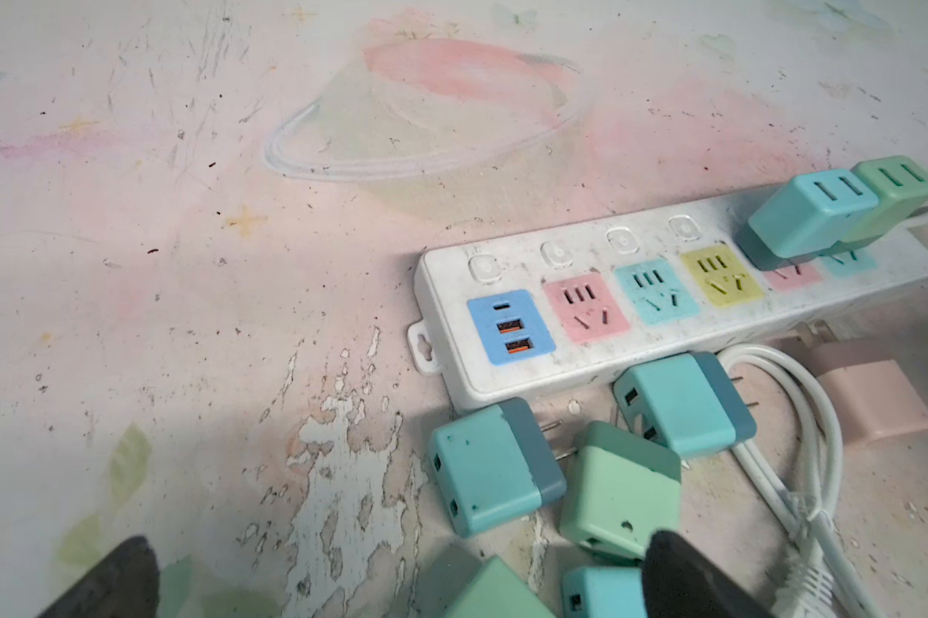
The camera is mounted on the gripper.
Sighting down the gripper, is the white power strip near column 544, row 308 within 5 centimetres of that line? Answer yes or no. No.
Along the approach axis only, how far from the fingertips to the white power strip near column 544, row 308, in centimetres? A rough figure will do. 15
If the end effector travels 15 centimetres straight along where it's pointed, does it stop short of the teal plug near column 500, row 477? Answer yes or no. No.
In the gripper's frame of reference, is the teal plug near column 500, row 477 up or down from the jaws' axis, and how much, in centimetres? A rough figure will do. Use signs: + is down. 8
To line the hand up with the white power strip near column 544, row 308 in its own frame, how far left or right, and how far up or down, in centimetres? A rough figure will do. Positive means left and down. -8, 4
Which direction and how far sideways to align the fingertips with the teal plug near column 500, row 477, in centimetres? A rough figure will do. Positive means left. -5
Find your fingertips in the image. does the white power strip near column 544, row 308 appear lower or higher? Higher.
